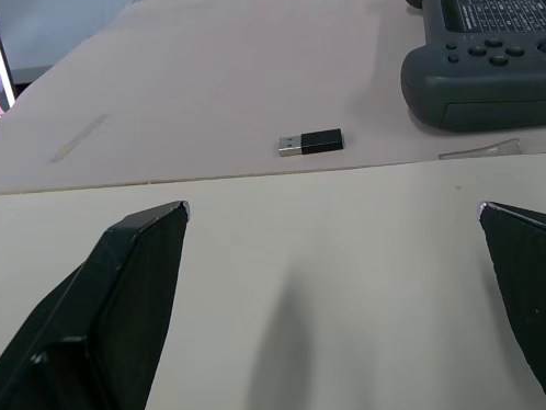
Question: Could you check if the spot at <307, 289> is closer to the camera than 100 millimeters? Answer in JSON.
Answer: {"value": false}

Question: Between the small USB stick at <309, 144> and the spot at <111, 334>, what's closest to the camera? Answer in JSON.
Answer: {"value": "spot at <111, 334>"}

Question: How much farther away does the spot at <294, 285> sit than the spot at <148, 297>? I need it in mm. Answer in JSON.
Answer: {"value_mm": 81}

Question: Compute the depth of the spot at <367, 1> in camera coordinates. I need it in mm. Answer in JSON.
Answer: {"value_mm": 389}

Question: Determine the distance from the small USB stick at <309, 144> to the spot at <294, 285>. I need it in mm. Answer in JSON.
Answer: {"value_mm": 89}

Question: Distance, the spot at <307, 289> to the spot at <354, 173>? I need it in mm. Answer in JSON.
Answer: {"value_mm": 72}

